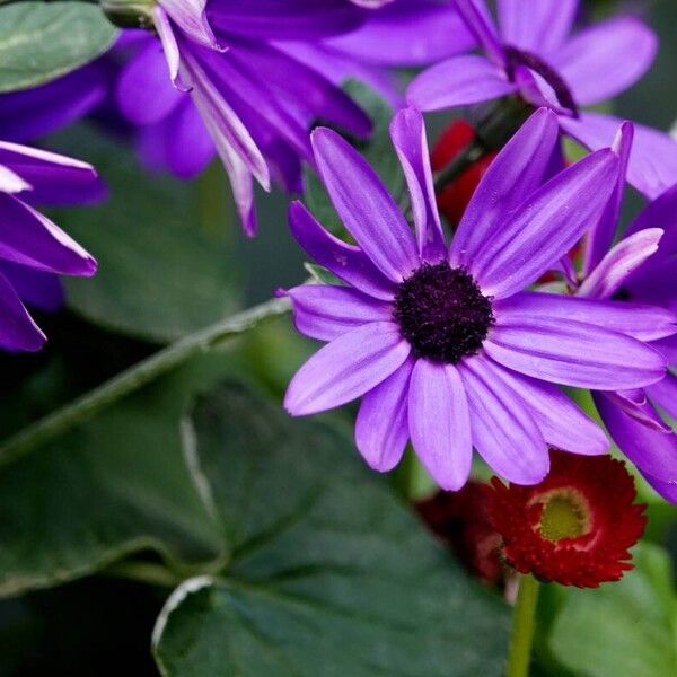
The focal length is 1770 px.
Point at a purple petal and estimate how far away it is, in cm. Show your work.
Location: (572, 354)
Edges: (489, 339), (665, 370)
Span in pixels = sqrt((665 - 489)^2 + (370 - 339)^2) = 179 px
Physical span ≈ 2.3 cm
Distance = focal length * physical span / span in pixels = 1770 * 2.3 / 179 = 22.7 cm
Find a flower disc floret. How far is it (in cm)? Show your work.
Location: (442, 313)
Edges: (414, 273), (473, 354)
Span in pixels = sqrt((473 - 414)^2 + (354 - 273)^2) = 100 px
Physical span ≈ 1.4 cm
Distance = focal length * physical span / span in pixels = 1770 * 1.4 / 100 = 24.8 cm
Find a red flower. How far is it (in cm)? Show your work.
Location: (570, 521)
Edges: (495, 528), (643, 515)
Span in pixels = sqrt((643 - 495)^2 + (528 - 515)^2) = 149 px
Physical span ≈ 2.0 cm
Distance = focal length * physical span / span in pixels = 1770 * 2.0 / 149 = 23.8 cm
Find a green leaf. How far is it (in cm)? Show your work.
Location: (316, 562)
Edges: (187, 454), (499, 674)
Span in pixels = sqrt((499 - 187)^2 + (674 - 454)^2) = 382 px
Physical span ≈ 6.3 cm
Distance = focal length * physical span / span in pixels = 1770 * 6.3 / 382 = 29.2 cm
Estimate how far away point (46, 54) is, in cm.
26.0
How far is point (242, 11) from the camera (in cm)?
26.0
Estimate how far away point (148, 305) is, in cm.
34.4
